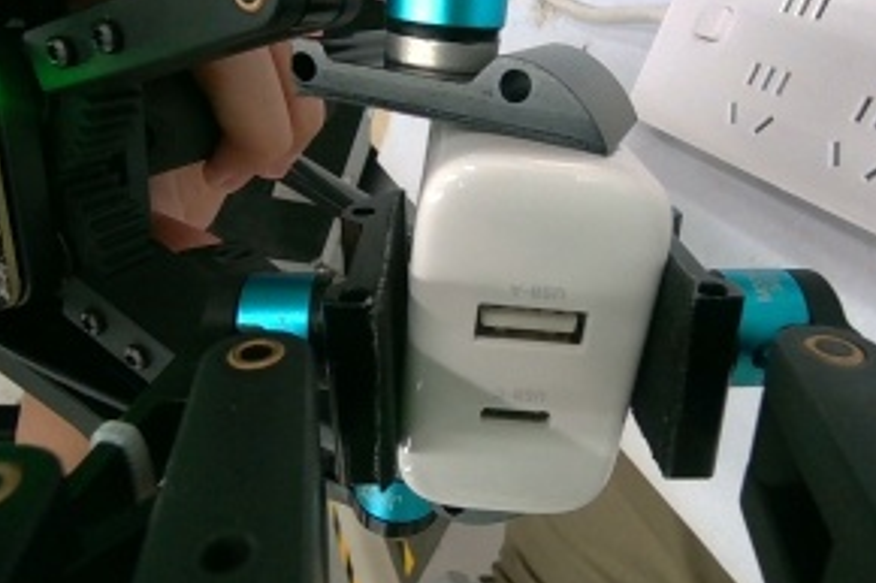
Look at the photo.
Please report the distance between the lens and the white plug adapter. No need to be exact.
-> 3 inches.
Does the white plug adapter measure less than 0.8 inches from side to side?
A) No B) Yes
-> A) No
